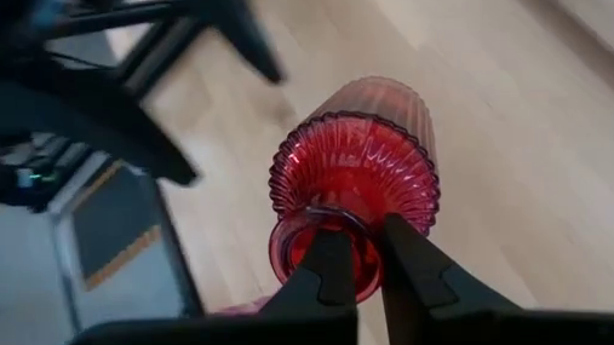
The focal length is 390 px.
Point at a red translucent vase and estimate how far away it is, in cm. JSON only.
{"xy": [354, 167], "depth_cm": 11.7}
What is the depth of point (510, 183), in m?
0.325
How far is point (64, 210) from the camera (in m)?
2.146
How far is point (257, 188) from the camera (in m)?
0.463
